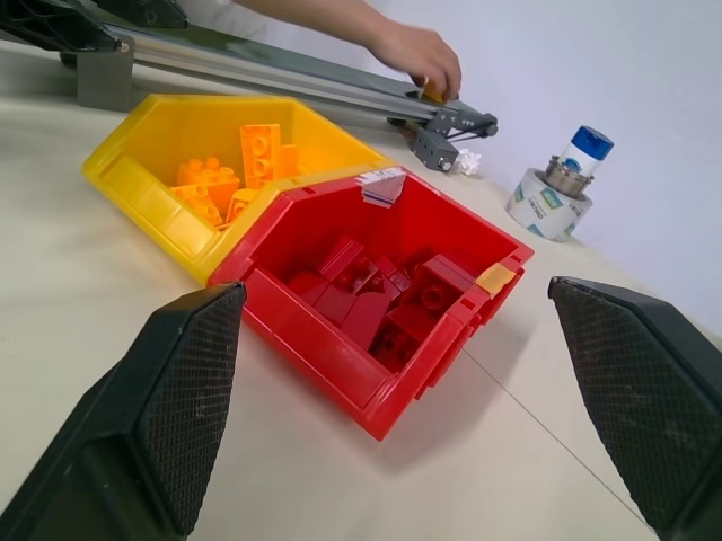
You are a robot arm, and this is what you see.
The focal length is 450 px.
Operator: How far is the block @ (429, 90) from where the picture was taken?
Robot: around 64.4 centimeters
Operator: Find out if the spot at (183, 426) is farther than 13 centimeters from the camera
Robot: no
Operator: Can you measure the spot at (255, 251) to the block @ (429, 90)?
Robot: around 50.9 centimeters
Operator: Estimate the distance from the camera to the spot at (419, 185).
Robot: around 33.0 centimeters
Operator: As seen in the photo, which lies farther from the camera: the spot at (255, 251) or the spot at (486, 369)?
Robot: the spot at (486, 369)
